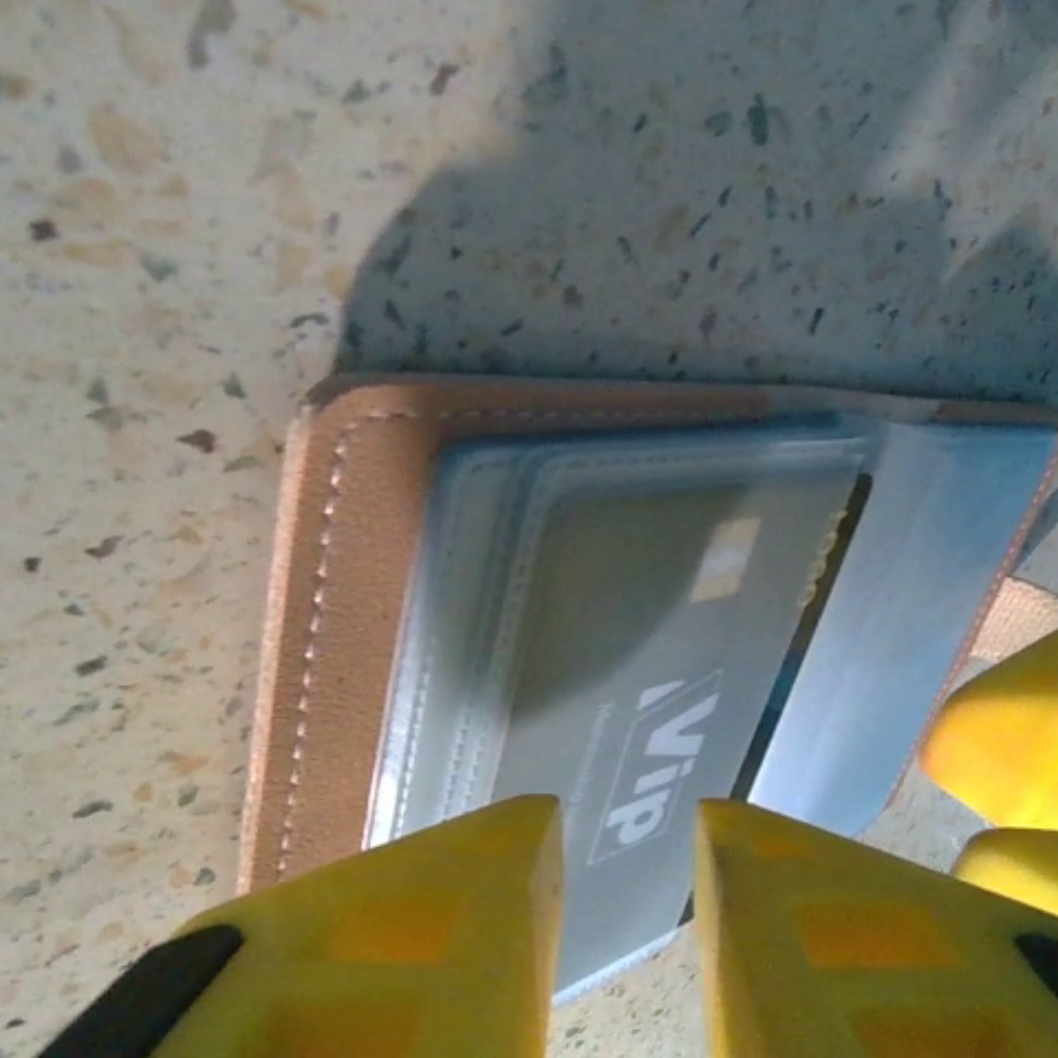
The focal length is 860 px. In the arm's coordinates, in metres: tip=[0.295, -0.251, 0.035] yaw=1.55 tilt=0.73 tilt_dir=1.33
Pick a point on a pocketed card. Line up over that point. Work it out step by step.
Pocketed card: pixel (638, 662)
Where the gripper would land: (553, 768)
Error right in the picture ≈ 0.013 m
Error up in the picture ≈ 0.009 m
Picture right, in the arm's axes = (cos(yaw), sin(yaw)) = (cos(1.55), sin(1.55)) = (0.021, 1.000)
Picture up, in the arm's axes = (-sin(yaw), cos(yaw)) = (-1.000, 0.021)
Move = error right × picture right + error up × picture up = 0.013 × (0.021, 1.000) + 0.009 × (-1.000, 0.021) = (-0.009, 0.013) m
Goal = tip + move = (0.295, -0.251) + (-0.009, 0.013) = (0.286, -0.238) m
Length of the move = √((-0.009)² + 0.013²) = 0.016 m
Lined up before moving (within 0.02 m)? 0.016 < 0.02, so yes
